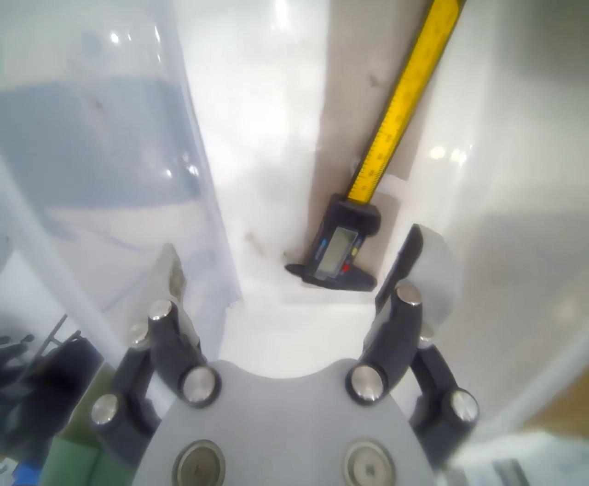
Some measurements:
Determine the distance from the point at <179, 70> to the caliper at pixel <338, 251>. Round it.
0.14 m.
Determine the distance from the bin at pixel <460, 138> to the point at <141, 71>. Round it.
0.18 m.
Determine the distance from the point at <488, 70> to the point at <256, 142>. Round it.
0.13 m.
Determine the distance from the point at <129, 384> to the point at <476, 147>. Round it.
0.19 m.
